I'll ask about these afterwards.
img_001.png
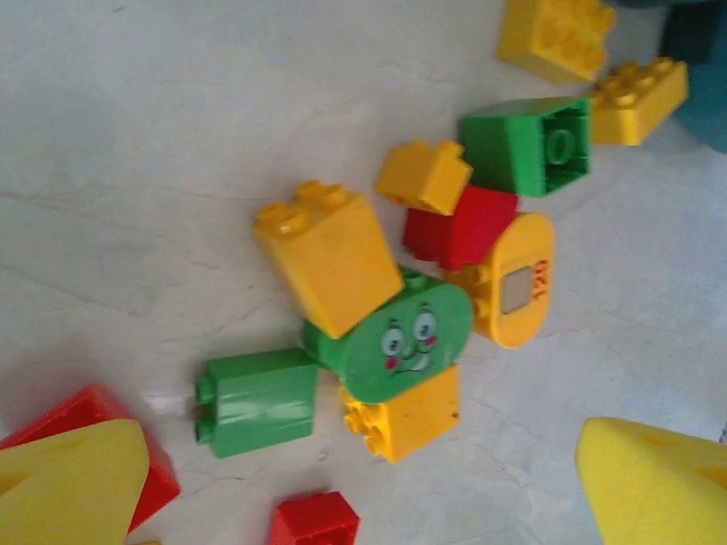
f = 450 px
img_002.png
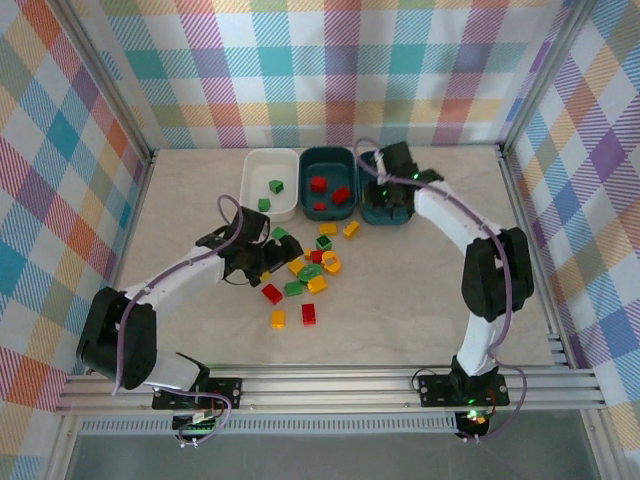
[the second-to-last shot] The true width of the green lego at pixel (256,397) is 4 centimetres.
